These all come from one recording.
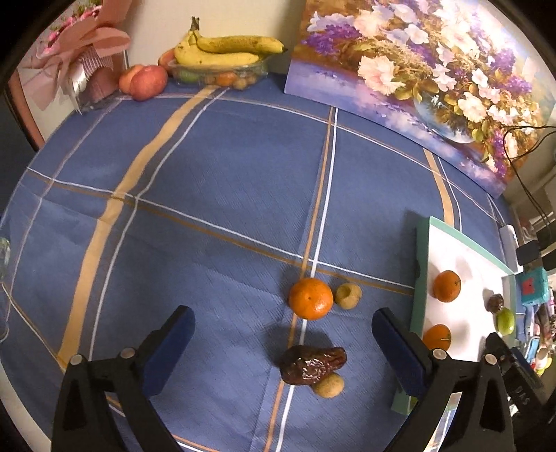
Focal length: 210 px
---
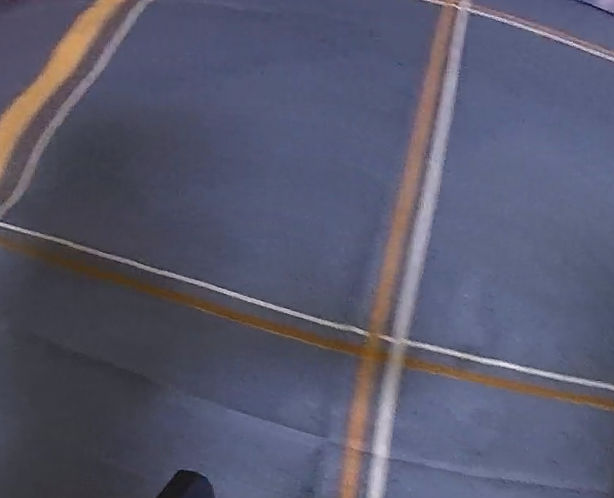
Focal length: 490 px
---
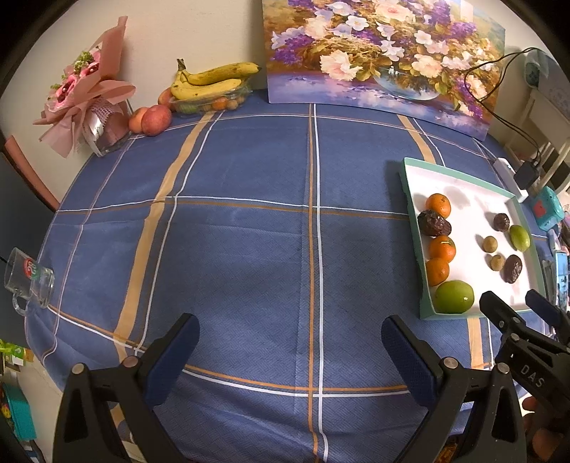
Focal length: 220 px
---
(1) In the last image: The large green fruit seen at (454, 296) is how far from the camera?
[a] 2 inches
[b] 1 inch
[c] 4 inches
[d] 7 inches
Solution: [d]
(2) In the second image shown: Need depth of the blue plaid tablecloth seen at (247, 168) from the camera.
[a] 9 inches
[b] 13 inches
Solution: [a]
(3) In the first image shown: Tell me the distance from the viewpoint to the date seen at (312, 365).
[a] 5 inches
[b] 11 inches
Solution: [a]
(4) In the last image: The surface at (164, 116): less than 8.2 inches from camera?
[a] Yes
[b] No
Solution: [b]
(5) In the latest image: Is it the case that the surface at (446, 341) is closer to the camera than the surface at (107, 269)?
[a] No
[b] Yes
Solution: [b]
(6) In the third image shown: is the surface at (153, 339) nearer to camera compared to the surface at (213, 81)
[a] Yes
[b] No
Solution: [a]
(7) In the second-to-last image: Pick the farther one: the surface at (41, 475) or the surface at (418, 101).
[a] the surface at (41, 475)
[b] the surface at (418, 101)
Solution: [b]
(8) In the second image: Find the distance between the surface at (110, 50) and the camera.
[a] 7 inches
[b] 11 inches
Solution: [b]
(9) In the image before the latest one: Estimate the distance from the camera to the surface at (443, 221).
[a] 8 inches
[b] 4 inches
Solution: [a]
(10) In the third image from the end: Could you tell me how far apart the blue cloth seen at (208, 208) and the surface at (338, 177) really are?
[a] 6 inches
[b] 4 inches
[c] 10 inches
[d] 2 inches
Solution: [a]
